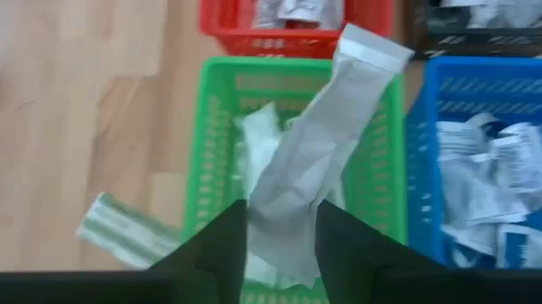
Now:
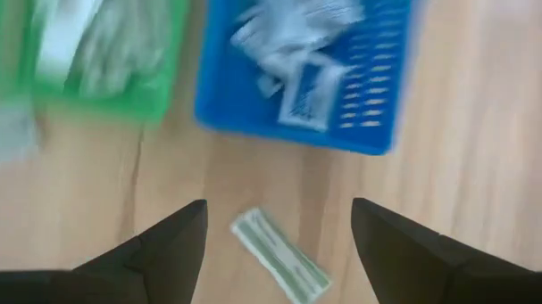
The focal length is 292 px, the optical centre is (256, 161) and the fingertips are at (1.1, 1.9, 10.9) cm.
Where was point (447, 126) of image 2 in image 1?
out of view
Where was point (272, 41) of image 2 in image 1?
[462, 223]
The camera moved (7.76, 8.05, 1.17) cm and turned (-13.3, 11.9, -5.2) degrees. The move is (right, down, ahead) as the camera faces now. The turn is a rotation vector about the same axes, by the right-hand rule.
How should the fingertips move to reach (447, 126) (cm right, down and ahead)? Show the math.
In image 1: out of view, so can't triangulate
Estimated depth ≈ 24.7 cm
Right of the camera ≈ 16.4 cm
Down from the camera ≈ -3.0 cm
Offset = (right, down, depth) - fingertips = (16.4, -3.0, 24.7) - (1.1, 1.9, 10.9) = (15.3, -4.9, 13.8) cm
Between the fingers? no
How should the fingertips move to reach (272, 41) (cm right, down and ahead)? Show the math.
In image 1: (462, 223)
Lens distortion: small
With the camera's turn undone = (462, 223) rotated by (13.3, -11.9, 5.2) degrees = (375, 165)
Shift in y = 165 - 41 = 124 px
Pixels from centre = 165 - 161 = 4 px
Depth = (focal length * move down - pixels from centre * move ahead) / shift = (292 * 8.05 - 4 * 1.17) / 124 = (2350.6 - 4.68) / 124 = 2345.92 / 124 = 18.9 cm
Right of the camera = (x - centre x) * depth / focal length = (272 - 256) * 18.9 / 292 = 1.0 cm
Down from the camera = (y - centre y) * depth / focal length = (41 - 161) * 18.9 / 292 = -7.8 cm
Offset = (right, down, depth) - fingertips = (1.0, -7.8, 18.9) - (1.1, 1.9, 10.9) = (-0.1, -9.7, 8.0) cm
Between the fingers? no
